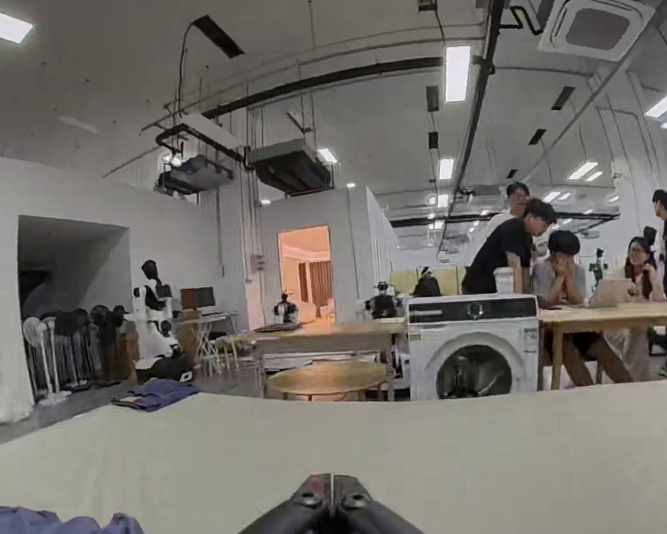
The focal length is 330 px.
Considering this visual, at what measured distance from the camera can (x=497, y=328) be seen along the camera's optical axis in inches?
50.02

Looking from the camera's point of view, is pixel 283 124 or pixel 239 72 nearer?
pixel 239 72

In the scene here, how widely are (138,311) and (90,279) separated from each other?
248.2 cm

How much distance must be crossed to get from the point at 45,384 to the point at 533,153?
40.584 feet

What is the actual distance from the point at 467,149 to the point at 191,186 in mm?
5569

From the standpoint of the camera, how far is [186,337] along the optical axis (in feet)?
14.79

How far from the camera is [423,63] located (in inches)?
144.57

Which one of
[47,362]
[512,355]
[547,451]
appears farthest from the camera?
[47,362]

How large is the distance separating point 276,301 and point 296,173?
270.7 cm

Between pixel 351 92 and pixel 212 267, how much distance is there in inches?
190.44

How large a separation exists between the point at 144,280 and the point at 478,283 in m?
4.90

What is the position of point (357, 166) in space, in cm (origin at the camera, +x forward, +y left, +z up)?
(981.1, -73.6, 309.9)

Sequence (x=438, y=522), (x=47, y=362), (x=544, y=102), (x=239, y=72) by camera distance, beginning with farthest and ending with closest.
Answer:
(x=544, y=102)
(x=239, y=72)
(x=47, y=362)
(x=438, y=522)

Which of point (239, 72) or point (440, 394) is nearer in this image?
point (440, 394)

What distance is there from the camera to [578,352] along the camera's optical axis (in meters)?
1.64

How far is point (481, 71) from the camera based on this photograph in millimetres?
3575

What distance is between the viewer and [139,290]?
347.1 cm

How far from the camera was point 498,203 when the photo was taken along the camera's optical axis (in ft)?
28.24

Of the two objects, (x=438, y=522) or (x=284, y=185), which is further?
(x=284, y=185)

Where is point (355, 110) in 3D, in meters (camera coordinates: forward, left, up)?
(7.539, -0.532, 3.838)

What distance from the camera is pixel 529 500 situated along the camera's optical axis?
1.117 ft

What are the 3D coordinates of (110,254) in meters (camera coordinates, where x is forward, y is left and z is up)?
(4.748, 3.729, 0.382)

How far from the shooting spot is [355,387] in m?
1.58
